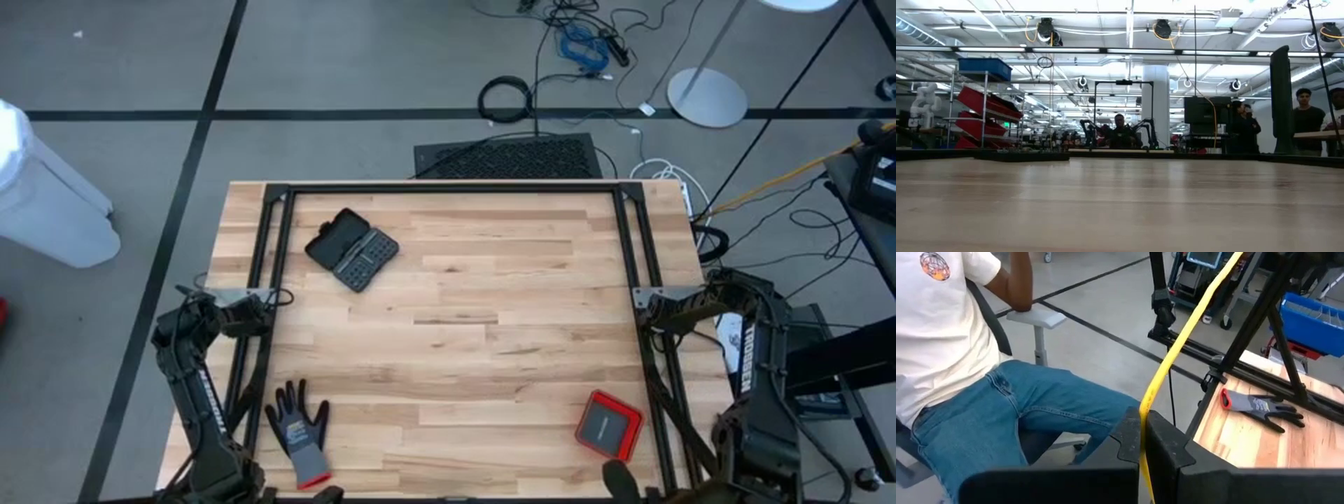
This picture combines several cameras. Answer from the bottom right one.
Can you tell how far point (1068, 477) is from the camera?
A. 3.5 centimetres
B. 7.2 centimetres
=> A
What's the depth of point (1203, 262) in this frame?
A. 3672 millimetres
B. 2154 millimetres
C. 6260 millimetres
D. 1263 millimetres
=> B
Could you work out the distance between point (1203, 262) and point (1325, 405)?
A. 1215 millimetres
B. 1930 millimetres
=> B
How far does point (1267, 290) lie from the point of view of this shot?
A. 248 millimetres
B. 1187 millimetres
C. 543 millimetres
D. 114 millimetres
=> C
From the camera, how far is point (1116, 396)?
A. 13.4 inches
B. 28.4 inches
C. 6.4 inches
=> B
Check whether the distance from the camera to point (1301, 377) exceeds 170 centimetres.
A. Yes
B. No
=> B
